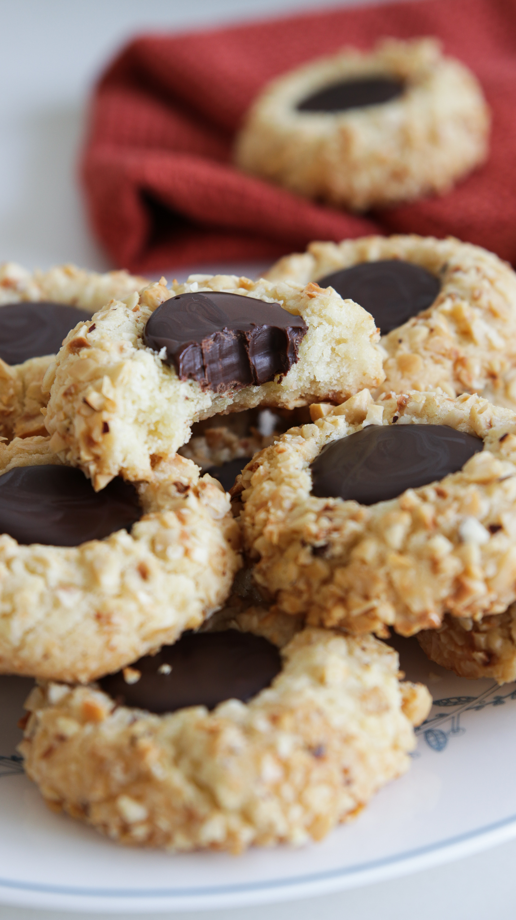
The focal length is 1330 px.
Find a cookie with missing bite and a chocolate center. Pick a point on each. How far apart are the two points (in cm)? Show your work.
Cookie with missing bite: at (198, 366), depth: about 18.8 cm
Chocolate center: at (196, 672), depth: about 17.6 cm
Difference across the image: about 4.1 cm
Depth difference = 18.8 - 17.6 = 1.2 cm
Distance = sqrt(difference across the image^2 + depth difference^2) = sqrt(4.1^2 + 1.2^2) = 4.3 cm
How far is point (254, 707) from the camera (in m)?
0.169
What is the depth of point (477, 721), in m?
0.186
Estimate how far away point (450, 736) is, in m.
0.184
